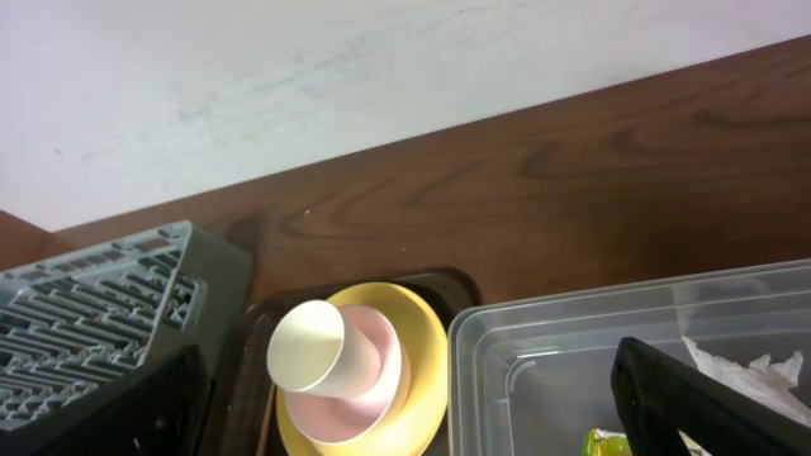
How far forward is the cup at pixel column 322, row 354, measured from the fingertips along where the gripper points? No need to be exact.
approximately 19 cm
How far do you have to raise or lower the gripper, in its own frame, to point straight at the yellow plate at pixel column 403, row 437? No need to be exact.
23 cm down
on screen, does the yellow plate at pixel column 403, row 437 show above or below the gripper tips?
below
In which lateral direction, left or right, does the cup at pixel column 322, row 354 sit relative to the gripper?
left
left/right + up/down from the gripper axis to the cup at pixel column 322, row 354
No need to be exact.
7 cm left, 17 cm down
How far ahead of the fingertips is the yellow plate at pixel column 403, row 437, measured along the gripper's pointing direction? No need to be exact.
approximately 17 cm
